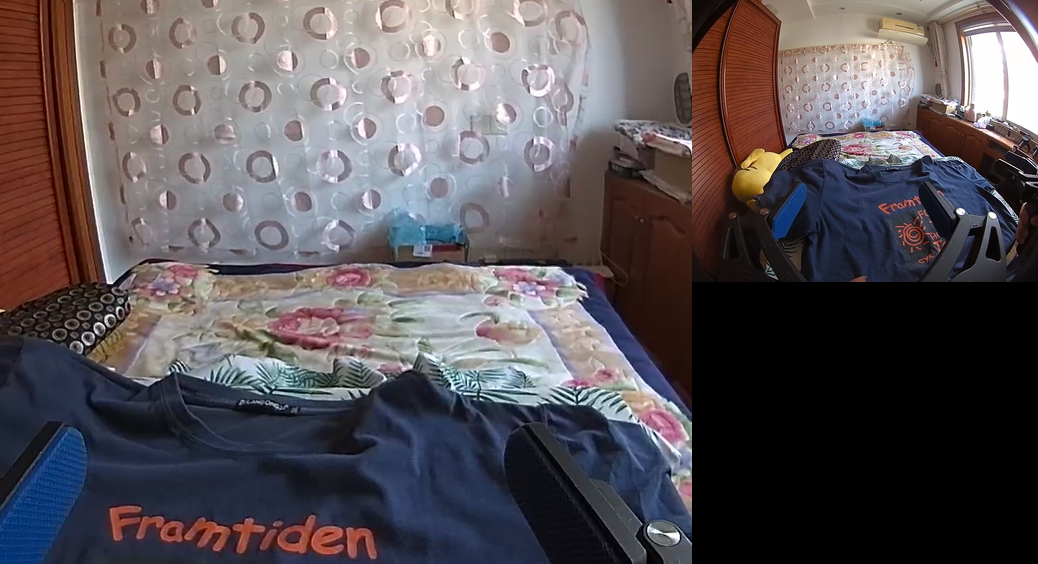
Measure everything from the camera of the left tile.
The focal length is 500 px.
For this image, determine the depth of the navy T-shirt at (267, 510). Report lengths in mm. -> 326
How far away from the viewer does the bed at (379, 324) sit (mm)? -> 1226
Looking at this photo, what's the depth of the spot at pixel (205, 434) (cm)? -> 40.5
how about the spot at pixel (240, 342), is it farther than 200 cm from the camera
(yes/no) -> no
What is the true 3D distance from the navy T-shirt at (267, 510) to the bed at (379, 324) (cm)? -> 91.1
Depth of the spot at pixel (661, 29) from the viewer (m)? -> 1.745
